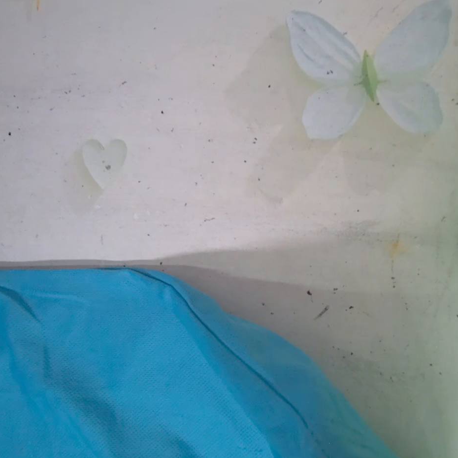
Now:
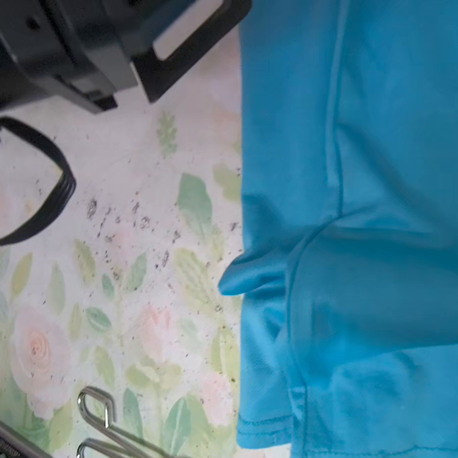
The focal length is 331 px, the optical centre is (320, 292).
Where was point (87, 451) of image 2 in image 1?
out of view
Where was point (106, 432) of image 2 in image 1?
out of view
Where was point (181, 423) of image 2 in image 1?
out of view
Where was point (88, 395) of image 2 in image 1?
out of view
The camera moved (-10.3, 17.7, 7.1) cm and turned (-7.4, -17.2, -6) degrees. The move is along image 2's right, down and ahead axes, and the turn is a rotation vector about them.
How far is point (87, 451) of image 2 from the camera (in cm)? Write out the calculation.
Match in image 1: out of view, so can't triangulate
Depth by eye ~ 31.6 cm
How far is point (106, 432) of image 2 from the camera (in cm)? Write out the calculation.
Match in image 1: out of view, so can't triangulate
Depth by eye ~ 29.6 cm
